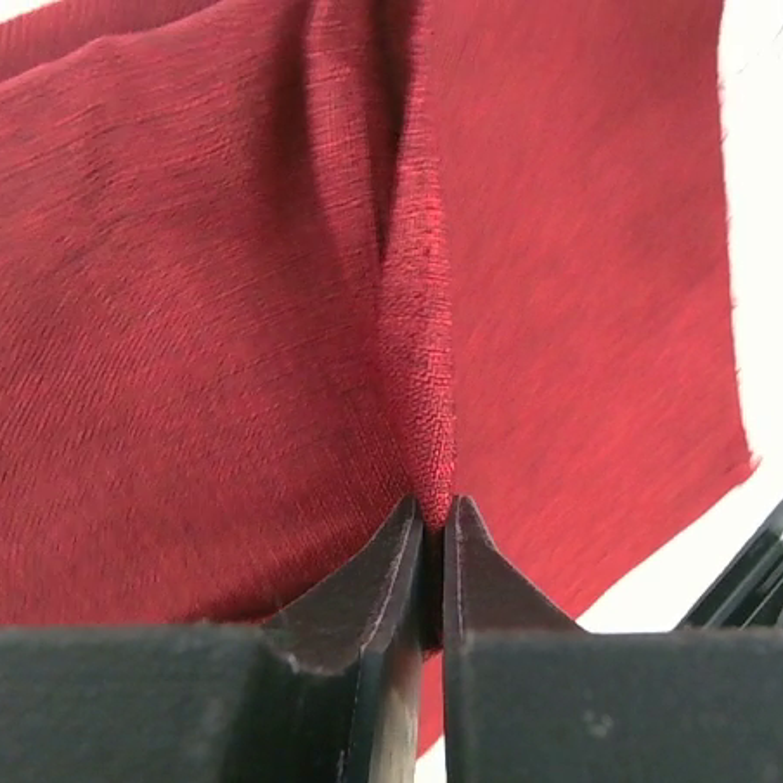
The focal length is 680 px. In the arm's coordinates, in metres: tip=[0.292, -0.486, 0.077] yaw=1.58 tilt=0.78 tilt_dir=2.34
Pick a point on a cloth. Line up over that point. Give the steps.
Cloth: at (255, 255)
Where the gripper would land: (354, 447)
Gap right in the picture ~ -0.019 m
Gap up in the picture ~ 0.051 m
Picture right, in the arm's axes = (cos(yaw), sin(yaw)) = (cos(1.58), sin(1.58)) = (-0.009, 1.000)
Picture up, in the arm's axes = (-sin(yaw), cos(yaw)) = (-1.000, -0.009)
Move = gap right * picture right + gap up * picture up = -0.019 * (-0.009, 1.000) + 0.051 * (-1.000, -0.009) = (-0.051, -0.019) m
New position = tip + move = (0.292, -0.486) + (-0.051, -0.019) = (0.241, -0.505) m
Length of the move = sqrt((-0.051)**2 + (-0.019)**2) = 0.054 m
Lined up already (within 0.02 m)? 0.054 >= 0.02, so no
